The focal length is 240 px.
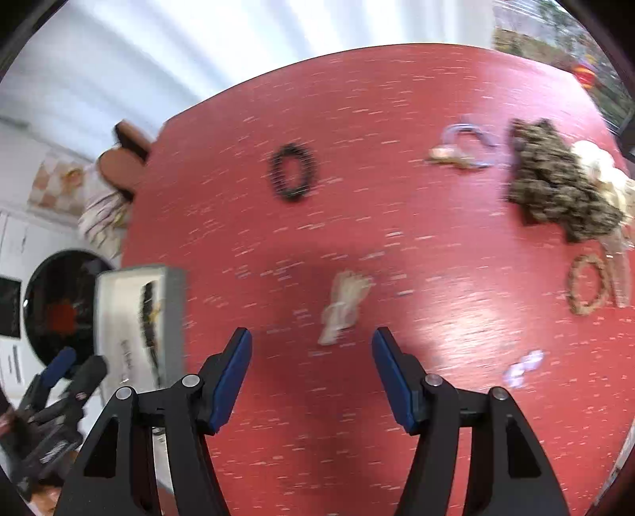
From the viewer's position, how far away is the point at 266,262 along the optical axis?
20.8 cm

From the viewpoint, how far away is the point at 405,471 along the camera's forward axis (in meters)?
0.133

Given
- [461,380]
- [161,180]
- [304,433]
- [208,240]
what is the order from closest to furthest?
1. [461,380]
2. [304,433]
3. [208,240]
4. [161,180]

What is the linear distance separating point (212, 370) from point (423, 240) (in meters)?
0.158

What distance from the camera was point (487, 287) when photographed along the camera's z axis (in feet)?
0.465

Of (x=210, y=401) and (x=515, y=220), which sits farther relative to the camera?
(x=515, y=220)

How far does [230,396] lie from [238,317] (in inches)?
5.24

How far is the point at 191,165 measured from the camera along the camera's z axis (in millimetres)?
282

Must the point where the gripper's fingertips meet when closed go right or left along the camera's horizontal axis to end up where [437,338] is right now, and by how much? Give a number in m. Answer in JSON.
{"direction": "right", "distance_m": 0.087}

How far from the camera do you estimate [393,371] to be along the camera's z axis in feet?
0.267

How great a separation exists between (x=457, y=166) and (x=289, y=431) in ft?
0.857

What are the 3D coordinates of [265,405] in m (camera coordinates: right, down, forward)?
(-0.039, 0.114, 0.184)

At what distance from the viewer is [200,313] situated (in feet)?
0.739

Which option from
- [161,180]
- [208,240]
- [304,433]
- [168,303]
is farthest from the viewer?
[161,180]

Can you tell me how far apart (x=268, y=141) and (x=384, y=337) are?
23.3cm

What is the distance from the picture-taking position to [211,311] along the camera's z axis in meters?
0.221

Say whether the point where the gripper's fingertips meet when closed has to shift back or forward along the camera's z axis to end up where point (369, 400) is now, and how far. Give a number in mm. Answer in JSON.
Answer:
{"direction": "forward", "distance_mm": 28}

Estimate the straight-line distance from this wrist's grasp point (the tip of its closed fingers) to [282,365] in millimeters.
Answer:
73

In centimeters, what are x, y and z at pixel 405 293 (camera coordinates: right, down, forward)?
(6.6, 1.5, 16.4)

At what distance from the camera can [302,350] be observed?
18.2 centimetres

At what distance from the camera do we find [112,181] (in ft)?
1.379

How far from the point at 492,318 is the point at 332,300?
0.399 feet

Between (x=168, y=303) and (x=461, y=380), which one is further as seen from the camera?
(x=168, y=303)

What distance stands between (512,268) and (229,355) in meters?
0.190

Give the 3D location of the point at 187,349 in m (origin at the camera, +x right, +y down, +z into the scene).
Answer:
(-0.127, 0.080, 0.221)

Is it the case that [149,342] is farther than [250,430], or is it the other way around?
[149,342]

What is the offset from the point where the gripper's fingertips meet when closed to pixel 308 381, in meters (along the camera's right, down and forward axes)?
(-0.003, 0.048, 0.046)
